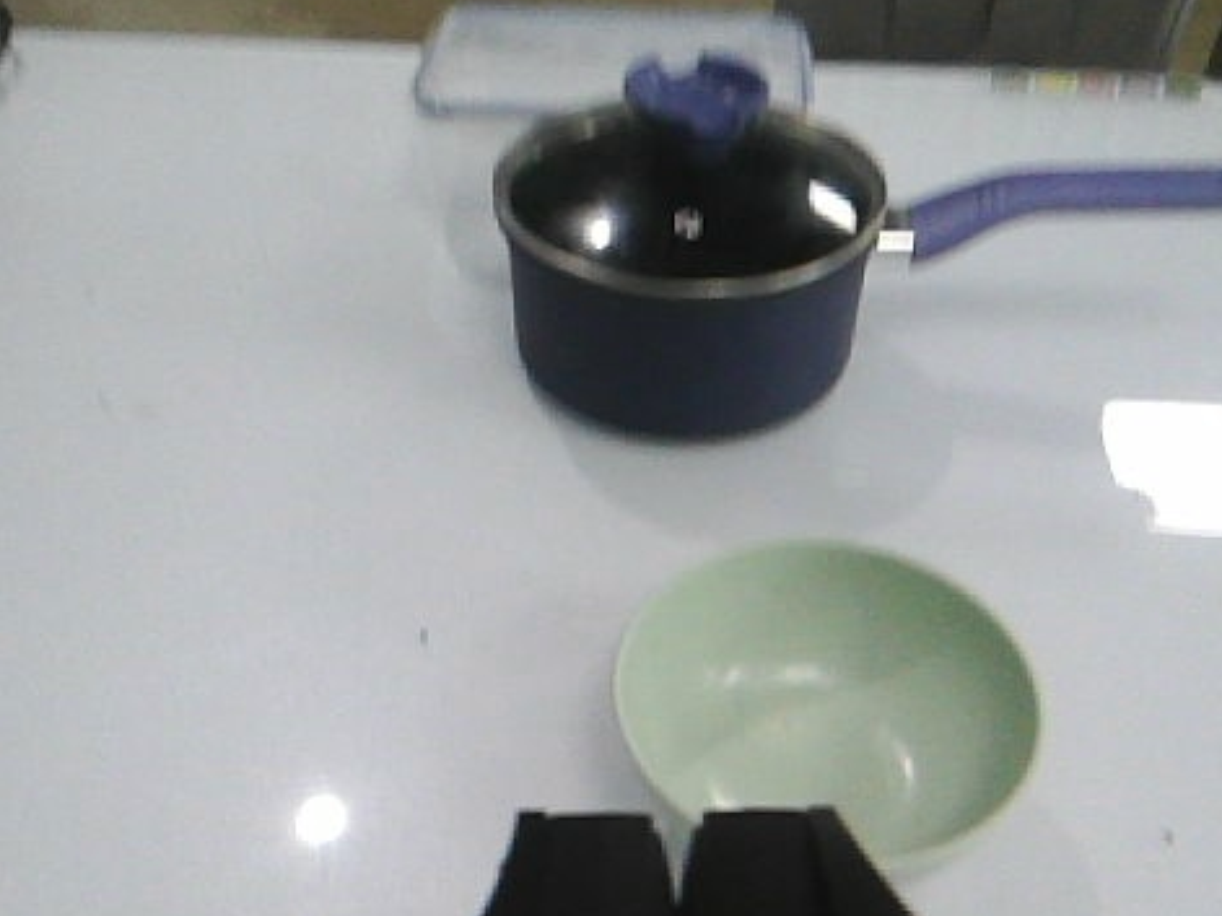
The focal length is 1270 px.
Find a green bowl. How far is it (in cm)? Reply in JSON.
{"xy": [797, 675], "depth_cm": 47.6}
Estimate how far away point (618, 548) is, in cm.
52.6
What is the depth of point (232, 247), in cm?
67.1
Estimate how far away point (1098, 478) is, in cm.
56.2
